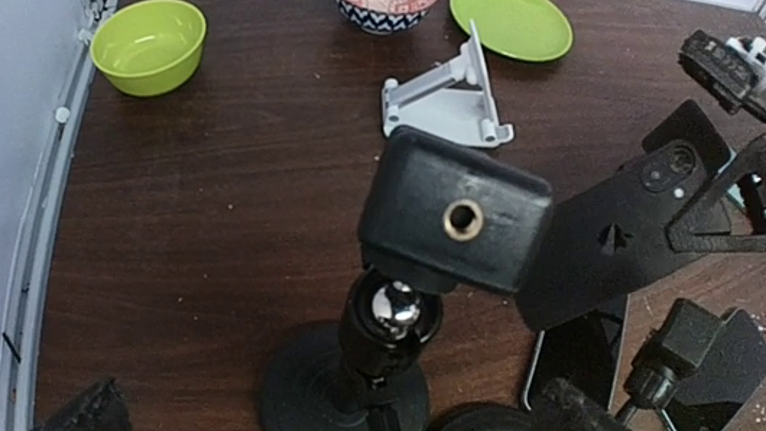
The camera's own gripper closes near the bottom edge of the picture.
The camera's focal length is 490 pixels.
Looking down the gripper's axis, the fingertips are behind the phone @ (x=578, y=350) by 16.5 cm.
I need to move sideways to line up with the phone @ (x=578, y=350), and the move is 18.6 cm right.
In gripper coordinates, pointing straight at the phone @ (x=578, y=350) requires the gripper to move down.
